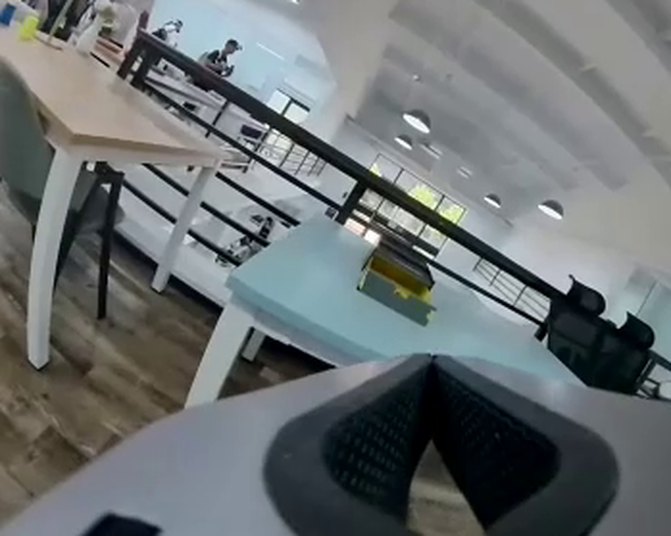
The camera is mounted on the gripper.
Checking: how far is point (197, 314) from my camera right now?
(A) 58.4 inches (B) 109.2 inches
A
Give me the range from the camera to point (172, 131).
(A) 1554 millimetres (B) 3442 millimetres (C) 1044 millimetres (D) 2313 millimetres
C
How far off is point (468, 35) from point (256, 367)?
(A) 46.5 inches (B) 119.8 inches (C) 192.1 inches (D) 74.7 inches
C
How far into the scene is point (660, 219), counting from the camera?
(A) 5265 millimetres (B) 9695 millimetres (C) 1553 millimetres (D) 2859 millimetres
D
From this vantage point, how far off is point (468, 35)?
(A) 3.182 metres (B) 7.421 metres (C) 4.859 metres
A
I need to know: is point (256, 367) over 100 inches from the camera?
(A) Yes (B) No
B
